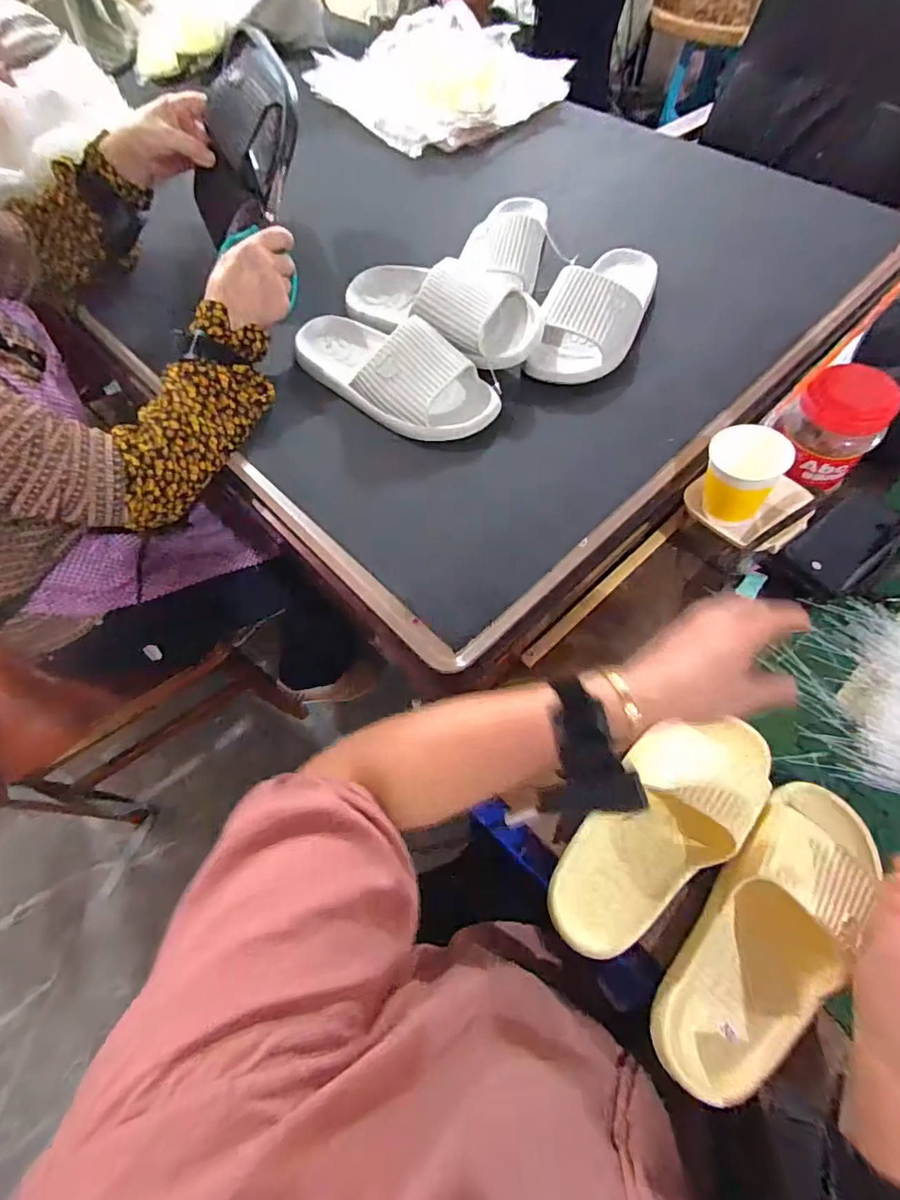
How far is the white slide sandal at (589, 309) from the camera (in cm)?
61.7
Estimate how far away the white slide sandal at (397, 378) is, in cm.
58.1
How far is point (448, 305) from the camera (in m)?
0.572
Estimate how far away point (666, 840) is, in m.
0.413
